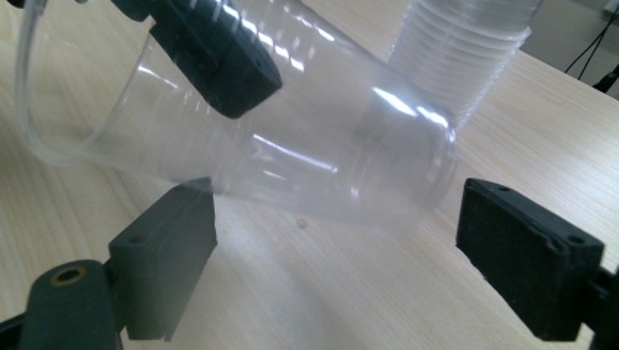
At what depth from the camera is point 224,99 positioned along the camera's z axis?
109 millimetres

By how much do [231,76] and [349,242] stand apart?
10.6 centimetres

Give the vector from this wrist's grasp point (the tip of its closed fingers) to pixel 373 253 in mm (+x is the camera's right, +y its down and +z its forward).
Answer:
(25, 35, 56)

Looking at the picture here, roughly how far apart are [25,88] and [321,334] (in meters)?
0.224

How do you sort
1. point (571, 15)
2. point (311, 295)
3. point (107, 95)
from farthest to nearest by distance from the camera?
point (571, 15) → point (107, 95) → point (311, 295)

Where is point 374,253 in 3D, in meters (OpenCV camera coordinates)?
(0.035, 0.042, 0.168)

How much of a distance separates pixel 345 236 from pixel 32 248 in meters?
0.143

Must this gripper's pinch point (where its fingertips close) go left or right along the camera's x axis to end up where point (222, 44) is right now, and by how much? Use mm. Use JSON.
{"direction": "left", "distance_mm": 36}

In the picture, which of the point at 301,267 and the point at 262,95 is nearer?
the point at 262,95

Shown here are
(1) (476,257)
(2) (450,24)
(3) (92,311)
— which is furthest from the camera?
(2) (450,24)

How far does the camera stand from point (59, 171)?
0.163 m

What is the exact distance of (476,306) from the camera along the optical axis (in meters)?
0.159

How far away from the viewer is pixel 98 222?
14.9cm

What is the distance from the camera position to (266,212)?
17.2 cm

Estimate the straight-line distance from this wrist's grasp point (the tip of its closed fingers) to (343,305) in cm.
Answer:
6.4

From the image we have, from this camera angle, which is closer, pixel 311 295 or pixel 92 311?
pixel 92 311

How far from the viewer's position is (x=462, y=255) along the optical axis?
17.8 cm

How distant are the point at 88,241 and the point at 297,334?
10.2cm

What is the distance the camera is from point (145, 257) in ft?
0.205

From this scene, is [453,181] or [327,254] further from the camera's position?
[453,181]

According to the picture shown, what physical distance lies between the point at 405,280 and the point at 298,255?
5.6 centimetres

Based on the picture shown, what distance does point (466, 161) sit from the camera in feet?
0.786

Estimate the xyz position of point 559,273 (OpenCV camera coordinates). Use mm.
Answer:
(52, 21, 65)

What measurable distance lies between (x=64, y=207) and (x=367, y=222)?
0.153 metres

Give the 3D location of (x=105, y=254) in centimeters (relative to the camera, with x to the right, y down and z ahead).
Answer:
(-9.0, 3.6, 14.0)

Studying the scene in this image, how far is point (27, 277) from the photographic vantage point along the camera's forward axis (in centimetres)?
12.8

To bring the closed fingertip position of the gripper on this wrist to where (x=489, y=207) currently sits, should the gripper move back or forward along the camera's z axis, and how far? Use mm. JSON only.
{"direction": "back", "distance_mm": 27}
